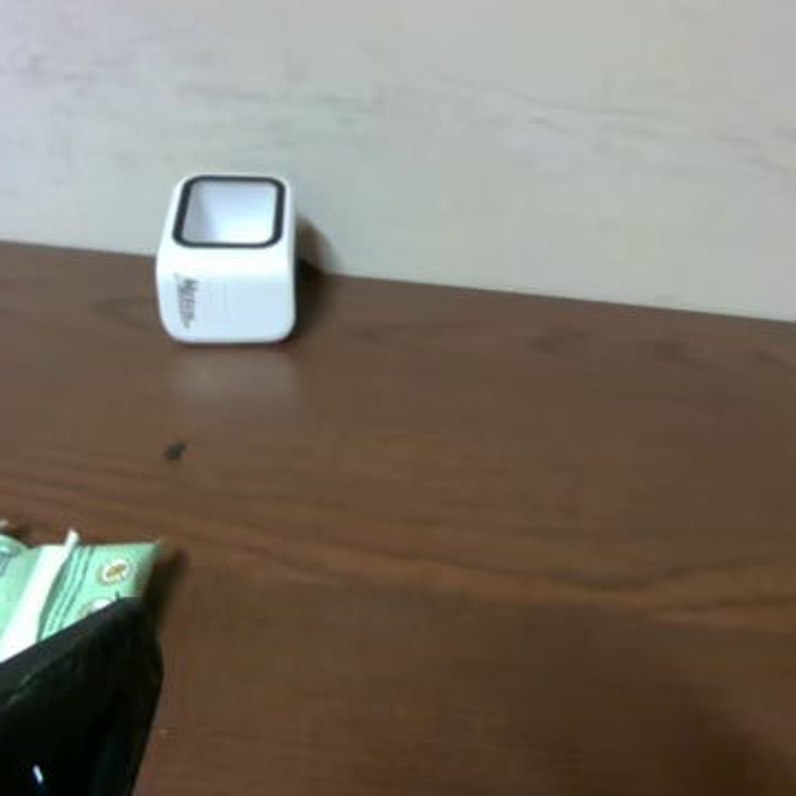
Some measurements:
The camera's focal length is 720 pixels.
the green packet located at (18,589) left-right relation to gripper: left
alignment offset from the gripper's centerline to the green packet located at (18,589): left by 0.185 m; down by 0.107 m
